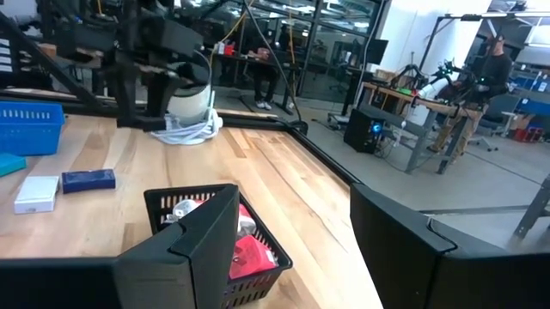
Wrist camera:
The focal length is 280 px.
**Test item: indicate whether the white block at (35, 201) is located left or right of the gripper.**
Left.

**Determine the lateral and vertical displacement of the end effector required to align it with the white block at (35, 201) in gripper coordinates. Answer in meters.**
Left 0.290 m and down 0.109 m.

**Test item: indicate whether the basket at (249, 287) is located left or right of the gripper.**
Left.

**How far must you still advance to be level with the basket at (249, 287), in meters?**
0.097 m.

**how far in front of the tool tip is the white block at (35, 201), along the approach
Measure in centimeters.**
18.7 cm.

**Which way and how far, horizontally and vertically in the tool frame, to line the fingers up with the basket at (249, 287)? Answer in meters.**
Left 0.033 m and down 0.146 m.

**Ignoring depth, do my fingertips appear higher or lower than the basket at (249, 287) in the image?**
Higher.

